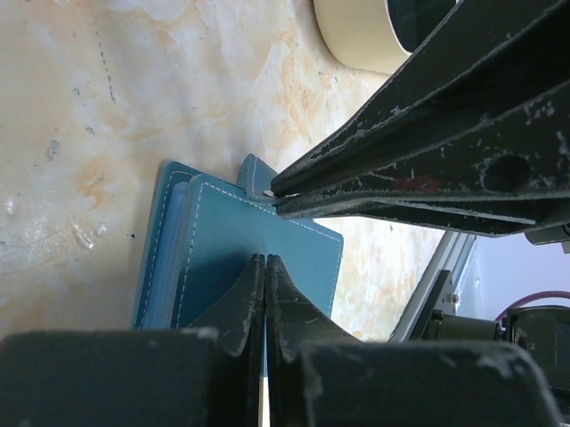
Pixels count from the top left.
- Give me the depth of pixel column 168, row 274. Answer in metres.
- 0.12m
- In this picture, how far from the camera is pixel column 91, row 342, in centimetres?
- 3cm
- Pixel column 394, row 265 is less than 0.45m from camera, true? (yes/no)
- yes
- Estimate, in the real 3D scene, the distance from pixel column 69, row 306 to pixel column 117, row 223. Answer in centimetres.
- 3cm
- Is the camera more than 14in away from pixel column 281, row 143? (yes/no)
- no
